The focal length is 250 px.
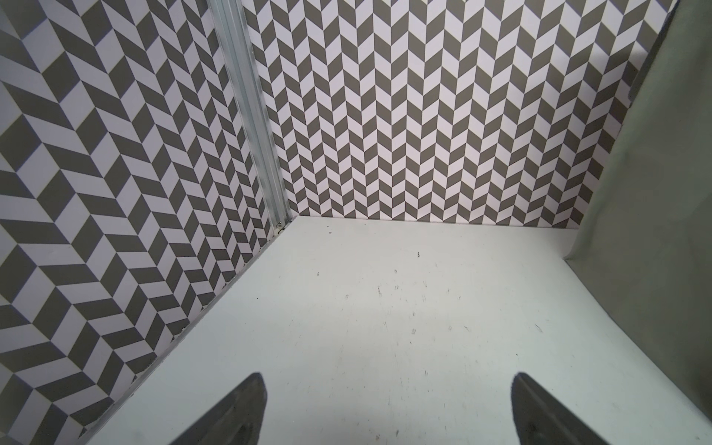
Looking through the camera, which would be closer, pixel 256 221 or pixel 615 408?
pixel 615 408

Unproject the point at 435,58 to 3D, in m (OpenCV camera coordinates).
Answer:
(0.110, -0.244, 0.384)

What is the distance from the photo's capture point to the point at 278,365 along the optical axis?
0.236 m

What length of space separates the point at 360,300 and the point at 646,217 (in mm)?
303

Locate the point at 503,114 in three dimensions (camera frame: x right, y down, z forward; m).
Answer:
(0.226, -0.173, 0.403)

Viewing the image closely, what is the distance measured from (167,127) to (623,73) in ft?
2.045

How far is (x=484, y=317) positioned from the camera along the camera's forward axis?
275 mm

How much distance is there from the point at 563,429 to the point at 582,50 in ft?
1.576

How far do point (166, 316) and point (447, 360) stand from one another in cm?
34.4

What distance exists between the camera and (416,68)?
15.48 inches

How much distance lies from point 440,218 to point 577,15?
32.7 cm

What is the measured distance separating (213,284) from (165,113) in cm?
23.2

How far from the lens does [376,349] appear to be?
246 mm

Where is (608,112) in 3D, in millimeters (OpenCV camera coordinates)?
(373, -165, 378)

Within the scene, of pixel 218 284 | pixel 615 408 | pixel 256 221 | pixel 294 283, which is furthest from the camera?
pixel 256 221

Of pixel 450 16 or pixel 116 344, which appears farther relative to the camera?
pixel 450 16

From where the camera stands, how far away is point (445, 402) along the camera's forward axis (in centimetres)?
20.5

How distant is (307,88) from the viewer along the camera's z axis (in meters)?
0.431

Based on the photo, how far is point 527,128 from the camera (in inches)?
15.93

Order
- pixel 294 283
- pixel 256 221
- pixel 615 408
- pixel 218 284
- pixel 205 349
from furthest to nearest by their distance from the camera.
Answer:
pixel 256 221
pixel 218 284
pixel 294 283
pixel 205 349
pixel 615 408

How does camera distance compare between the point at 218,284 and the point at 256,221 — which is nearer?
the point at 218,284

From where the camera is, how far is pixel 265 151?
18.28 inches

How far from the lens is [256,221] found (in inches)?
19.10
